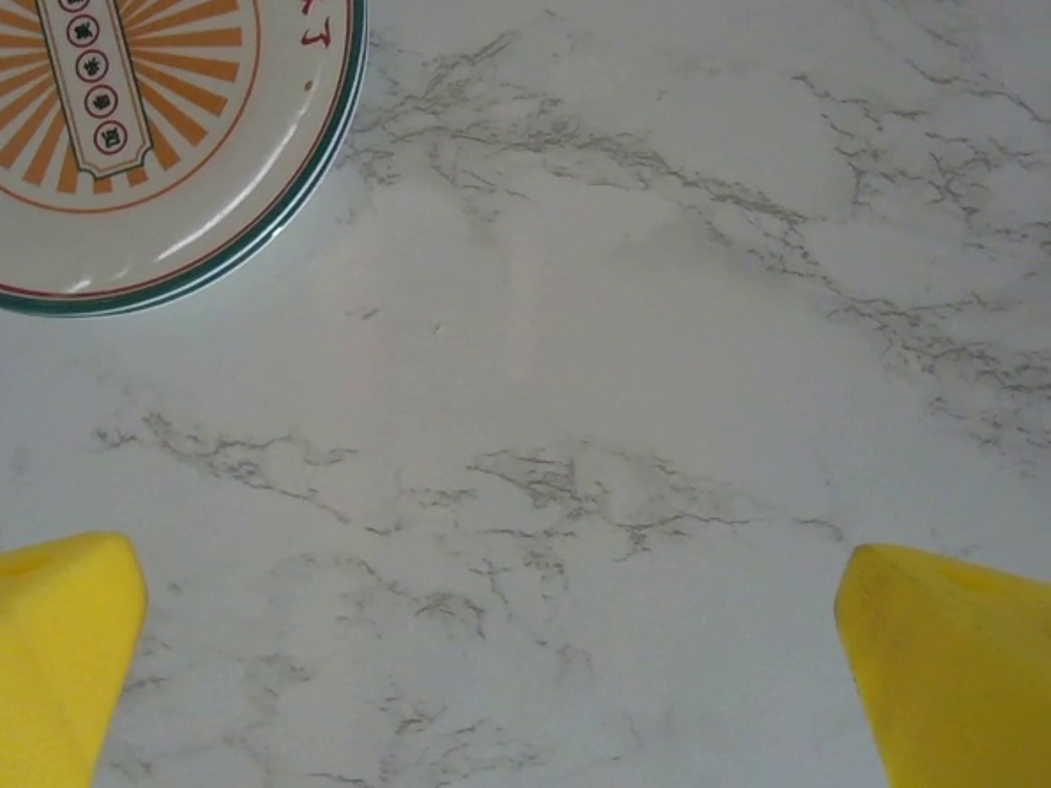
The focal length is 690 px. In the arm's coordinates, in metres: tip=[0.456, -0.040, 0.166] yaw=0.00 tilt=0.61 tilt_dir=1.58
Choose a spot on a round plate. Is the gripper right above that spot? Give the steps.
Round plate: pixel (138, 103)
Spot straight below the gripper: (498, 482)
Error right in the picture: about -0.131 m
Error up in the picture: about 0.136 m
Picture right, in the arm's axes = (cos(yaw), sin(yaw)) = (cos(0.00), sin(0.00)) = (1.000, 0.000)
Picture up, in the arm's axes = (-sin(yaw), cos(yaw)) = (0.000, 1.000)
Move = error right * picture right + error up * picture up = -0.131 * (1.000, 0.000) + 0.136 * (0.000, 1.000) = (-0.131, 0.136) m
Goal = tip + move = (0.456, -0.040) + (-0.131, 0.136) = (0.325, 0.096) m
Distance to move = sqrt((-0.131)^2 + 0.136^2) = 0.189 m
Lined up (within 0.02 m)? 0.189 >= 0.02, so no
